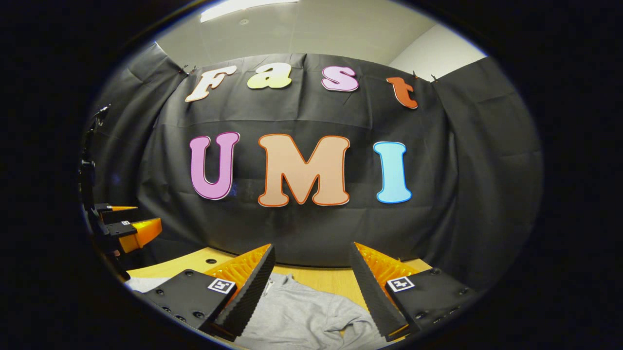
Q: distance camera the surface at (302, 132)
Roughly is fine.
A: 62 centimeters
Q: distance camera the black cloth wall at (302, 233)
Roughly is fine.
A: 59 centimeters
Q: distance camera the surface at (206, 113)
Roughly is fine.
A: 57 centimeters
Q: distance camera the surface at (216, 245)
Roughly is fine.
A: 60 centimeters
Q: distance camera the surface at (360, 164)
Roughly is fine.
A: 62 centimeters
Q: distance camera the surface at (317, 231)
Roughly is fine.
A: 59 centimeters
